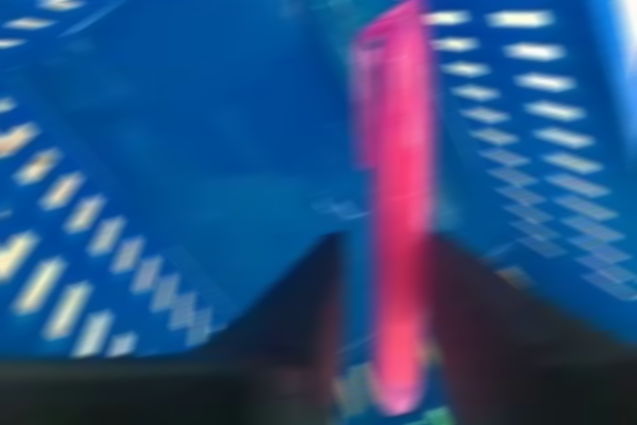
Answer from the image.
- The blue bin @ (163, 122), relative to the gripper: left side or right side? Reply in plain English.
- Left for the blue bin @ (163, 122).
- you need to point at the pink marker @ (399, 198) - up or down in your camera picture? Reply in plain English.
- The gripper should go up.
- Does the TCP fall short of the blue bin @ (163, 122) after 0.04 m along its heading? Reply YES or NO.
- NO
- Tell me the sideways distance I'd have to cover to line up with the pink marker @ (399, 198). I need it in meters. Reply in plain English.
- My estimate is 0.001 m right.
